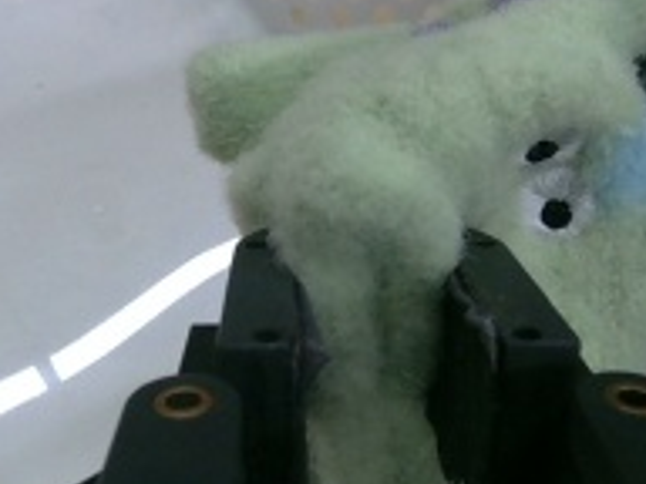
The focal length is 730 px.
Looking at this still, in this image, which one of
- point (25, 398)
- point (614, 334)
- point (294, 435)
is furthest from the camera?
point (25, 398)

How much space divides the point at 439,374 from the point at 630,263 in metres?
0.030

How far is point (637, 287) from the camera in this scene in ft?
0.319

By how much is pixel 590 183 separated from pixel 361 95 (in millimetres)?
32

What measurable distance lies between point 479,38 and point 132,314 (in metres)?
0.164

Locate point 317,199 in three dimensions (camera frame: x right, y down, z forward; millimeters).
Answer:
(-1, -5, 85)

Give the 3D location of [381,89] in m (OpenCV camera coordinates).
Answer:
(0.007, -0.019, 0.088)

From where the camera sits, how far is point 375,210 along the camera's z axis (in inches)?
3.29

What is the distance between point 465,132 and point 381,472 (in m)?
0.043

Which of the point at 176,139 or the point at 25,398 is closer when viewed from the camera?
the point at 25,398

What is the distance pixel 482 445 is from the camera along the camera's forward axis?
0.077 metres

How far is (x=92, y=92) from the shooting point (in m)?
0.254

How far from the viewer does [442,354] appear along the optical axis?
0.296ft

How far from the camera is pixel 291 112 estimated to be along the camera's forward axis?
99 mm

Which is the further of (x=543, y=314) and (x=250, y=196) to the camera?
(x=250, y=196)

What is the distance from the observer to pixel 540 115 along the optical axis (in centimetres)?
8.8

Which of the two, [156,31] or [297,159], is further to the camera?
[156,31]

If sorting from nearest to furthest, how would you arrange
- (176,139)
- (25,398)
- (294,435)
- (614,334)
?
(294,435) → (614,334) → (25,398) → (176,139)

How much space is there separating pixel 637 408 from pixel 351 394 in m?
0.033

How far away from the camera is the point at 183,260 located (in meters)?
0.239

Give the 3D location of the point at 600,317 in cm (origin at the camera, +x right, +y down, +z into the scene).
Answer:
(3.7, 1.0, 9.8)

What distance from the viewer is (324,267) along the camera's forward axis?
0.087 metres

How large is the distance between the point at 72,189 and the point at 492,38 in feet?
0.588
